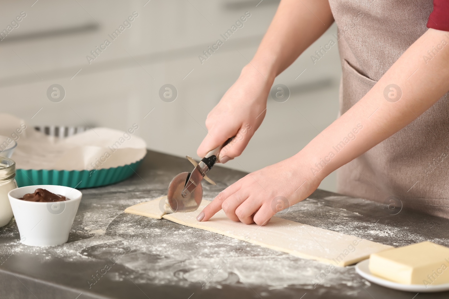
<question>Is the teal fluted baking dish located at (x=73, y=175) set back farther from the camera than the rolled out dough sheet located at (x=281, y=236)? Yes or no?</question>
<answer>yes</answer>
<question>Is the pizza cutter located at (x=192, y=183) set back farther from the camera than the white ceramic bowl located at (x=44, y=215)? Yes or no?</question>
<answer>yes</answer>
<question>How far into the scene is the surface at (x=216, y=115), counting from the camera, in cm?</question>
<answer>115.1 cm</answer>
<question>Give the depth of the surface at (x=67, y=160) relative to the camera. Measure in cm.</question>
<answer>126.5 cm</answer>
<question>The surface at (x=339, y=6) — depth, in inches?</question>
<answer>45.4 in</answer>
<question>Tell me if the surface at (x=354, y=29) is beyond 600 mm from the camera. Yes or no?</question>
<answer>yes</answer>
